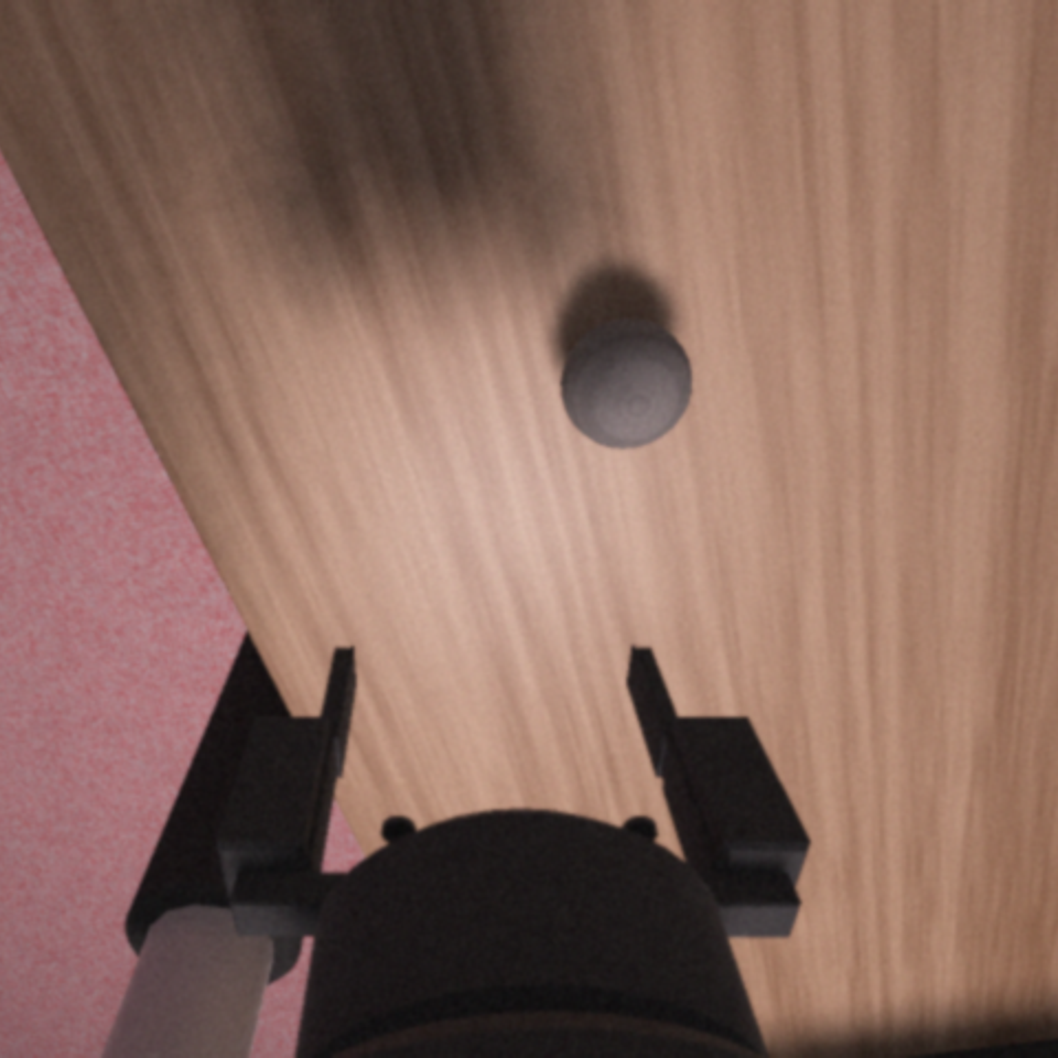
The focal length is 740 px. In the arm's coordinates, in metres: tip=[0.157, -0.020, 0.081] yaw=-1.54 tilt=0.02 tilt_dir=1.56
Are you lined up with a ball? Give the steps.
Ball: pixel (627, 384)
Going straight down, the gripper lands at: (480, 462)
Offset right in the image ≈ 0.039 m
Offset up in the image ≈ 0.042 m
Image right, in the arm's axes = (cos(yaw), sin(yaw)) = (cos(-1.54), sin(-1.54)) = (0.031, -1.000)
Image up, in the arm's axes = (-sin(yaw), cos(yaw)) = (1.000, 0.031)
Move = offset right × image right + offset up × image up = 0.039 × (0.031, -1.000) + 0.042 × (1.000, 0.031) = (0.043, -0.038) m
Goal = tip + move = (0.157, -0.020) + (0.043, -0.038) = (0.200, -0.058) m
Length of the move = √(0.043² + (-0.038)²) = 0.057 m
Lined up (within 0.02 m)? 0.057 ≥ 0.02, so no
